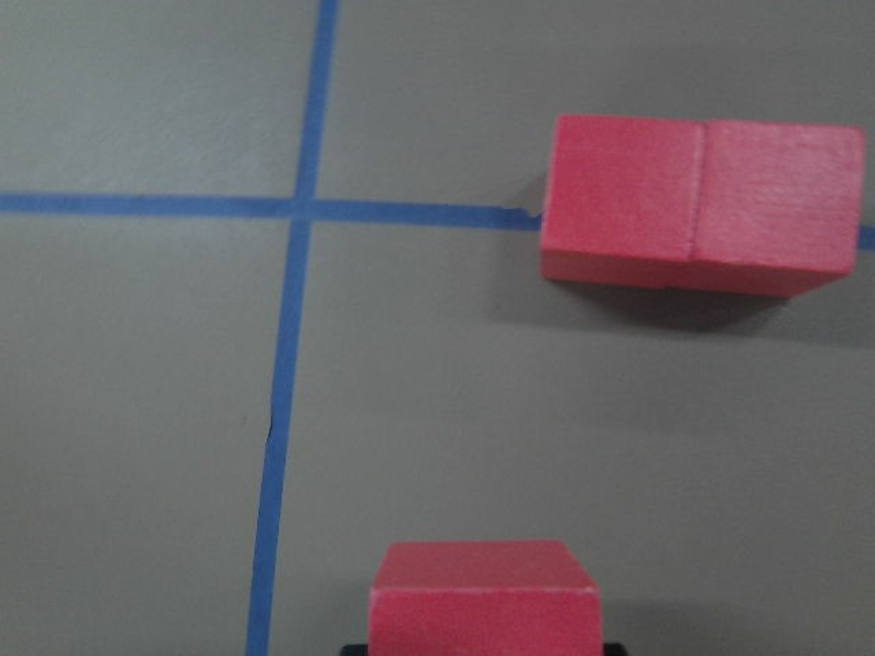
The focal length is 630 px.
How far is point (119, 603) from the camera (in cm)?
28.1
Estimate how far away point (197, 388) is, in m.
0.286
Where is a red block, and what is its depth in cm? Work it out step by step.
Pixel: (445, 597)
Edge pixels: (371, 598), (598, 598)
Size in the image = 598 - 371 = 227 px
Real size: about 4.9 cm
Depth = focal length * real size / size in the image = 630 * 4.9 / 227 = 13.6 cm
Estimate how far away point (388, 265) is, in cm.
27.9
